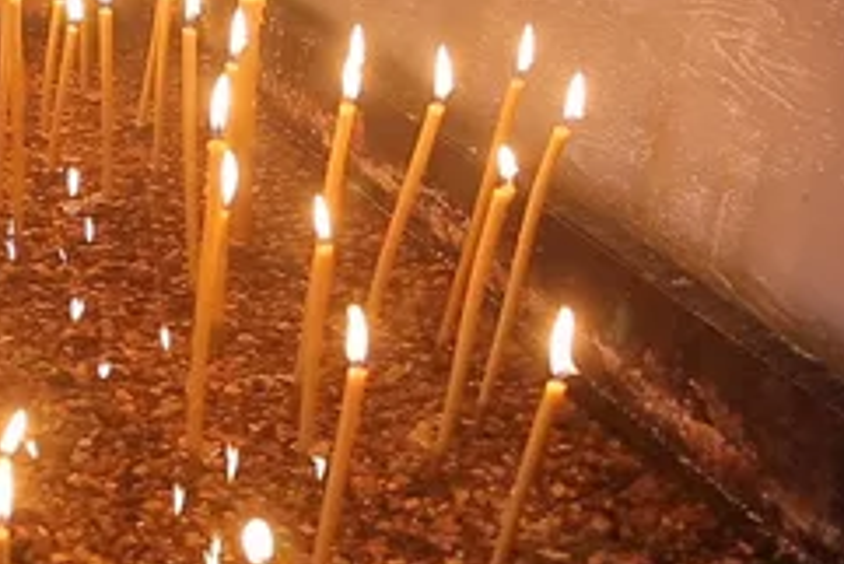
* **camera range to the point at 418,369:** 105 cm
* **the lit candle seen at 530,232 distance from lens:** 95 cm
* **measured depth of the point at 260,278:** 114 cm
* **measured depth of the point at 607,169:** 107 cm
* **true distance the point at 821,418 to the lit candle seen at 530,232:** 17 cm
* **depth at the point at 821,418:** 87 cm
